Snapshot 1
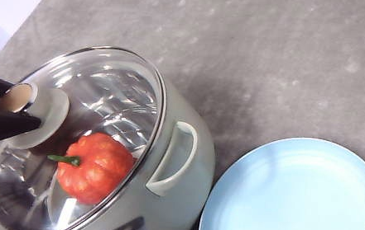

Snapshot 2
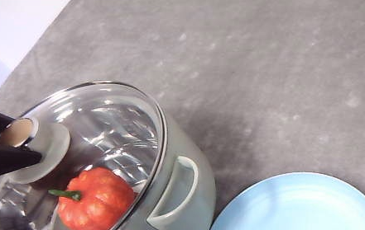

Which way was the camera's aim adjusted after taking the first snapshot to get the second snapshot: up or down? Up
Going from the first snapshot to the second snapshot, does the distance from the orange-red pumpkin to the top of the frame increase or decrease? Increase
